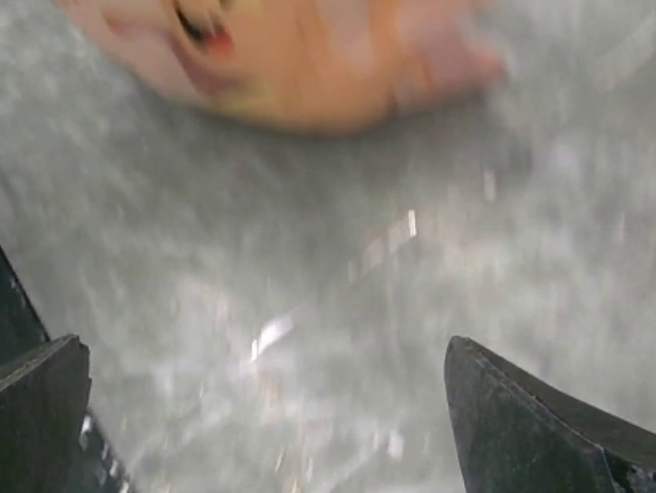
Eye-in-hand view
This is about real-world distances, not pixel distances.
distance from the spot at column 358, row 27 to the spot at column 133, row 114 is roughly 20 cm
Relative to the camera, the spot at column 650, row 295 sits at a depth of 30 cm.
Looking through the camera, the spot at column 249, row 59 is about 27 cm away.
